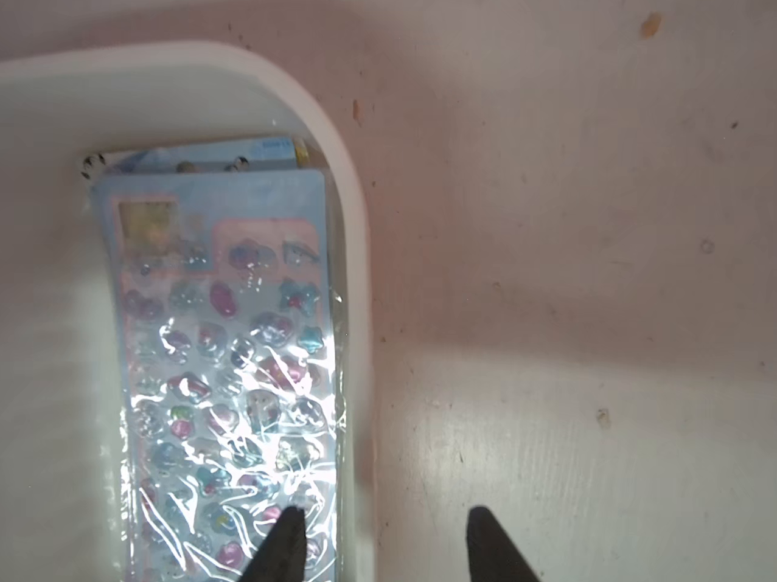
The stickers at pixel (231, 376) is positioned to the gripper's left.
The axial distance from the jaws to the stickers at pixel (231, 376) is 0.088 m.
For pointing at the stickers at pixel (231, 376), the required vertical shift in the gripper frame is down.
